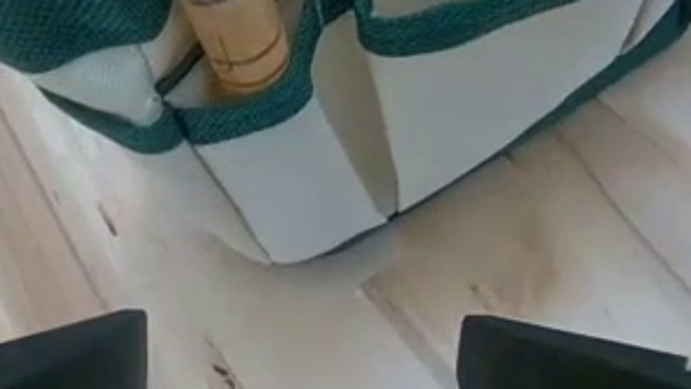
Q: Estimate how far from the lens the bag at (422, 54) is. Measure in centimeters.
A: roughly 18.2 cm
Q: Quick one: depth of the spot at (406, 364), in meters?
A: roughly 0.230 m
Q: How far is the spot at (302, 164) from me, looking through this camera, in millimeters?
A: roughly 194 mm
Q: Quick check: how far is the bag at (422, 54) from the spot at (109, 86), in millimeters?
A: roughly 74 mm
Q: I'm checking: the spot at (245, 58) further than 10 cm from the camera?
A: yes
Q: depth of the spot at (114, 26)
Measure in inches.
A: roughly 5.9 in
